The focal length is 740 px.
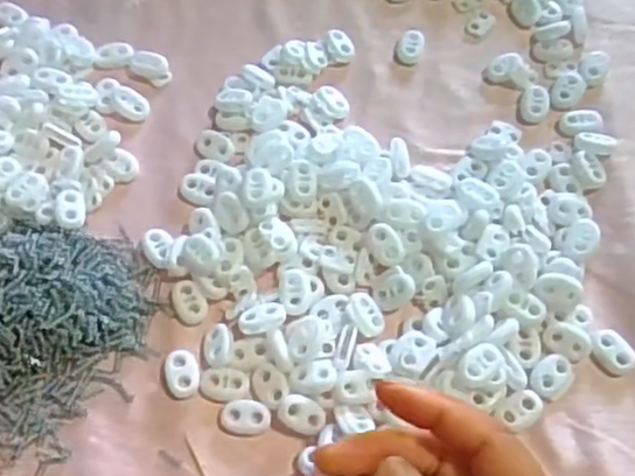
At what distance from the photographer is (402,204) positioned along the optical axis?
373 mm

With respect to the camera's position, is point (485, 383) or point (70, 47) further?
point (70, 47)

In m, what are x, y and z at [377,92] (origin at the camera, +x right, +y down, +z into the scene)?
(0.034, -0.083, 0.422)

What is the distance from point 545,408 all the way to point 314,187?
0.153 metres

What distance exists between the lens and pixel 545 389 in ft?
1.103

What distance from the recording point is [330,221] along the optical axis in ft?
1.249

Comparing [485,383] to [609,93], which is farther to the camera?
[609,93]

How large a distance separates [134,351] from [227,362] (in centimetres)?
4.6

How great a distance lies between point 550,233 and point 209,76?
209 mm

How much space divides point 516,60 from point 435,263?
139mm

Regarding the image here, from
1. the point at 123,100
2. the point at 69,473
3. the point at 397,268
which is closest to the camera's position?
the point at 69,473

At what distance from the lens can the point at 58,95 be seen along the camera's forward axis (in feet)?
1.328

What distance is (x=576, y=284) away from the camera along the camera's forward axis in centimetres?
35.4

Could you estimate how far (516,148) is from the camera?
1.308 feet

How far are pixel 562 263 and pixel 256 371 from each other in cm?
15.6

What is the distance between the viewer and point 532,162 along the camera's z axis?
395mm

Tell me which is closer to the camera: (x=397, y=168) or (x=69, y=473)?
(x=69, y=473)

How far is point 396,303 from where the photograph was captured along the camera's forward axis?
35.6 cm

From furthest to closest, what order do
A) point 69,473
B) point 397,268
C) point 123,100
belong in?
1. point 123,100
2. point 397,268
3. point 69,473

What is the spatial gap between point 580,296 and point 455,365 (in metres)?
0.075

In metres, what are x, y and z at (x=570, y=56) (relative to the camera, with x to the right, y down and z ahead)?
(0.145, -0.104, 0.427)

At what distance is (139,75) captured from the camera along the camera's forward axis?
0.423 m

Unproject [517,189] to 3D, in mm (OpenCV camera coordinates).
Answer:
(102, -25, 379)
